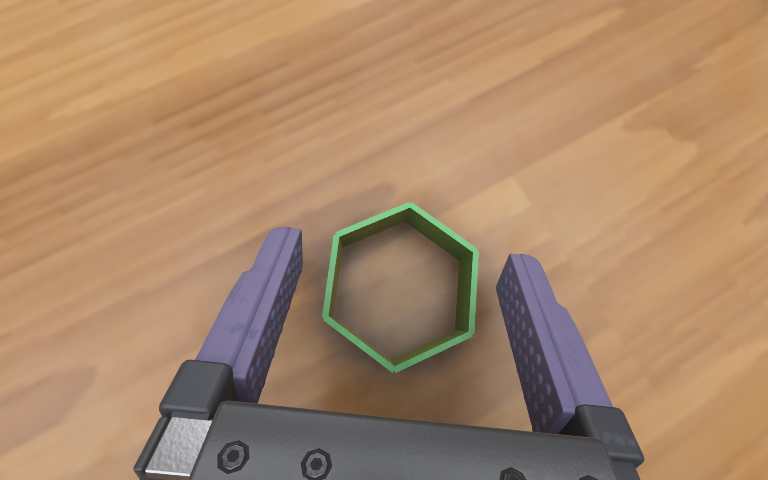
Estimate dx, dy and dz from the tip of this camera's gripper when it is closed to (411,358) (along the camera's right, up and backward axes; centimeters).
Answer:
(0.3, -3.3, 0.4)

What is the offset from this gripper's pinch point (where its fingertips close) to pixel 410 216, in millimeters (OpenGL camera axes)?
(4, 16, -16)

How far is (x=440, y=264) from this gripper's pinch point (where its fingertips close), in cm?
2.9

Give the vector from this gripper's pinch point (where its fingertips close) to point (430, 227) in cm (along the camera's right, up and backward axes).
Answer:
(1.1, 1.1, -1.2)

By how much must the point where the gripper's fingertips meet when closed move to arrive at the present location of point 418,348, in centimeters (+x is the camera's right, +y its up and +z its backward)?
(0.7, -3.5, -1.3)

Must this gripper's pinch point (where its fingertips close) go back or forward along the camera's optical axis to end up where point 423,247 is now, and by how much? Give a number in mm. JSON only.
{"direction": "forward", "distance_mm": 25}

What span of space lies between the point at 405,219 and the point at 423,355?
0.054 m

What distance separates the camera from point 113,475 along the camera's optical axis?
132 mm

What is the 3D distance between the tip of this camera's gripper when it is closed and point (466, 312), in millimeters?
30

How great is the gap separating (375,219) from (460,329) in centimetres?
5.2

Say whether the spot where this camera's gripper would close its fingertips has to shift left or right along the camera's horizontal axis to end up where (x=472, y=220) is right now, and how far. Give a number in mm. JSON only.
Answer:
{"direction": "right", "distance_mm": 31}

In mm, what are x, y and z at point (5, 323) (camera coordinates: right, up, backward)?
(-142, -31, -141)

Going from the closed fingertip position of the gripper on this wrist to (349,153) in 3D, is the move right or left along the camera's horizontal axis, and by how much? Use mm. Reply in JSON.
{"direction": "left", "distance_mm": 21}

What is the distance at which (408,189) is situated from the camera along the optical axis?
160 millimetres

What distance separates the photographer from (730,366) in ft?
0.495

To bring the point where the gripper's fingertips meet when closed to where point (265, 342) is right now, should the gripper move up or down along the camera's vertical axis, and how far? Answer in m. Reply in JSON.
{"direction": "down", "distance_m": 0.018}

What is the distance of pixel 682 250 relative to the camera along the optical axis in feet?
0.526

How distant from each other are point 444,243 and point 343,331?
5.2cm

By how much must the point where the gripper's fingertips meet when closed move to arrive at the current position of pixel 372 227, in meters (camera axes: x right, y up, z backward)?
(-0.011, 0.011, -0.012)

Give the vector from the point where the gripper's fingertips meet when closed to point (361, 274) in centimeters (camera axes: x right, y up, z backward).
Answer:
(-1.6, -0.7, -2.1)
